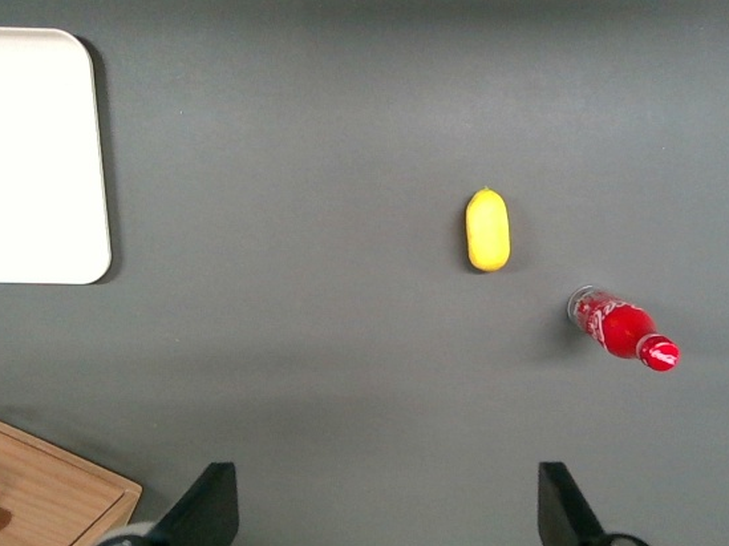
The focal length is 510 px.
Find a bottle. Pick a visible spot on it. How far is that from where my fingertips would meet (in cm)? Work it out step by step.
Where the fingertips would meet: pixel (381, 472), depth ≈ 15.5 cm
Bottle: pixel (612, 322), depth ≈ 46.2 cm
Forward = object depth − fingertip depth = 46.2 − 15.5 = 30.7 cm
Right of the fingertips ≈ 19.0 cm
Down from the fingertips ≈ -3.1 cm
Straight-line distance = √(forward² + right² + down²) = √(30.7² + 19.0² + (-3.1)²) = 36.2 cm
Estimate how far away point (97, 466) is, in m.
0.60
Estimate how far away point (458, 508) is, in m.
0.64
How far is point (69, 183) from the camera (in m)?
0.55
